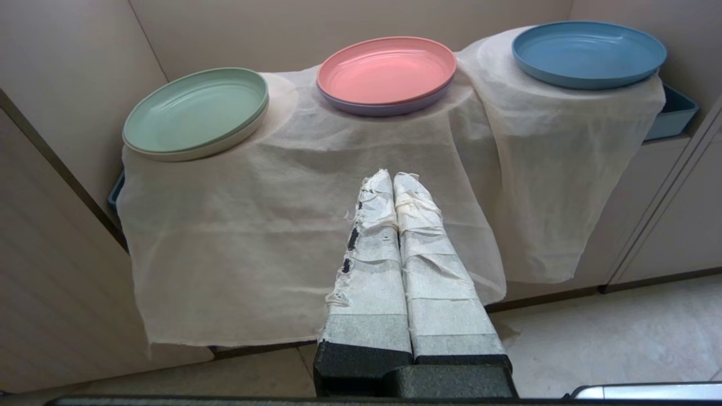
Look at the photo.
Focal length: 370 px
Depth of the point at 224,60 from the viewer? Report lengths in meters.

0.723 m.

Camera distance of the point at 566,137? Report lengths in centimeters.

48.1 cm.

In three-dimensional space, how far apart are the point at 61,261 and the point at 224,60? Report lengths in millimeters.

451 mm.

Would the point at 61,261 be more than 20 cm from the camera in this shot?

Yes.

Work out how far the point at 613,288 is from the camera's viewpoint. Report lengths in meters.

0.785 m.

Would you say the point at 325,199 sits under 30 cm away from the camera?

No.

